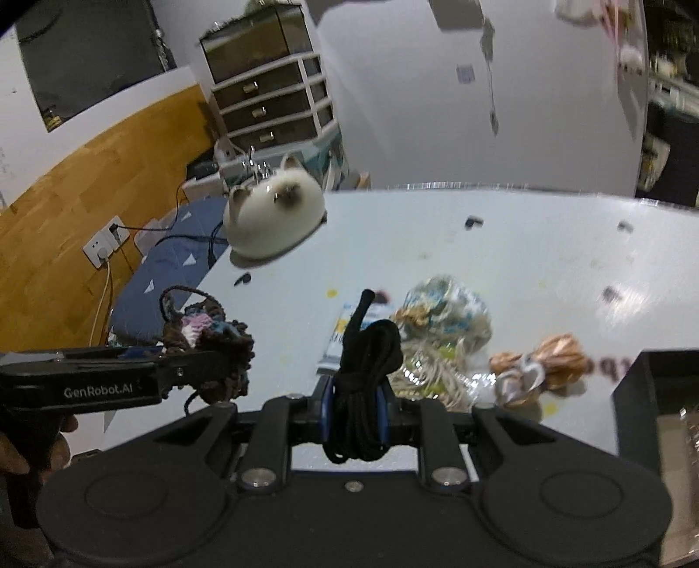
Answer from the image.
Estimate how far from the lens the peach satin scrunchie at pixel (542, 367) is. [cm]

23.1 cm.

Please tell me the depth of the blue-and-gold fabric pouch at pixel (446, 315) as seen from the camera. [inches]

11.3 in.

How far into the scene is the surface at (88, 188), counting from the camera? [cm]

68.6 cm.

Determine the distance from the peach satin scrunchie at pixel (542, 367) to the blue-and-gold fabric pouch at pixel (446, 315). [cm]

9.9 cm.

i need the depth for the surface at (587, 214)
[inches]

15.9 in.

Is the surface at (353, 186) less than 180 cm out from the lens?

Yes.

